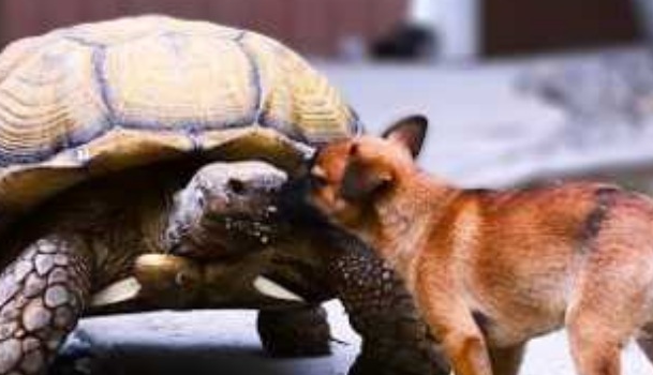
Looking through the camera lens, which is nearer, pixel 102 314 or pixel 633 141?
pixel 102 314

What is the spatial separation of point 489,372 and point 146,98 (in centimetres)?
118

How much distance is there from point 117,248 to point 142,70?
0.47 m

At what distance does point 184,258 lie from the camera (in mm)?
6213

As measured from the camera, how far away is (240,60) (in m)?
6.45

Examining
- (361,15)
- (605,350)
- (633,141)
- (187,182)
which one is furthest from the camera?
(361,15)

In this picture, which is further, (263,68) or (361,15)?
(361,15)

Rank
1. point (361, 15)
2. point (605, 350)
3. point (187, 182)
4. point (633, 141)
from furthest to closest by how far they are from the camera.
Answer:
point (361, 15) → point (633, 141) → point (187, 182) → point (605, 350)

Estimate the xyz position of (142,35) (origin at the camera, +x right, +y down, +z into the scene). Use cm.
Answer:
(-47, -39, 652)

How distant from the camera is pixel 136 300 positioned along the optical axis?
6343mm

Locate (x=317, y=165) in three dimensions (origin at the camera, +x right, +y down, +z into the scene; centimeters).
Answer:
(-2, -5, 571)

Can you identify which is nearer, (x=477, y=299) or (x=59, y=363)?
(x=477, y=299)

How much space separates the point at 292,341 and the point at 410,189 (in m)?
1.58

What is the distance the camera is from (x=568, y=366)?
23.0ft

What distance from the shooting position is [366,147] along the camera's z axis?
570cm

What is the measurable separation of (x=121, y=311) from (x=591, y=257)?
1.50m

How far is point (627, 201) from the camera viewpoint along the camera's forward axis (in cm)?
548

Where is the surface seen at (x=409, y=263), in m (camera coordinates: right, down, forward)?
(0.19, 0.17, 5.74)

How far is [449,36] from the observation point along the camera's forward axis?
2281 centimetres

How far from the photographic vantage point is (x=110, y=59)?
21.0ft

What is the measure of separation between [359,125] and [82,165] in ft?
3.20

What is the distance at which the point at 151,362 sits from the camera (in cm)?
721

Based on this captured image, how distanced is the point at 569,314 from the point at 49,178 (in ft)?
4.72
